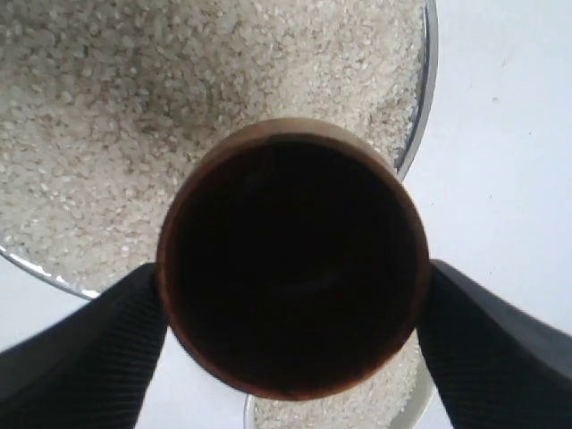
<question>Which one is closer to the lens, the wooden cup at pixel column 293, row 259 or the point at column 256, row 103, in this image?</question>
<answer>the wooden cup at pixel column 293, row 259</answer>
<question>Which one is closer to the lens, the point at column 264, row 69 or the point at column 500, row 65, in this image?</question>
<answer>the point at column 264, row 69</answer>
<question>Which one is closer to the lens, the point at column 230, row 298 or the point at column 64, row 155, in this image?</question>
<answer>the point at column 230, row 298</answer>
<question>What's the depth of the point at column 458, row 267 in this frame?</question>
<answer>33.7 cm</answer>
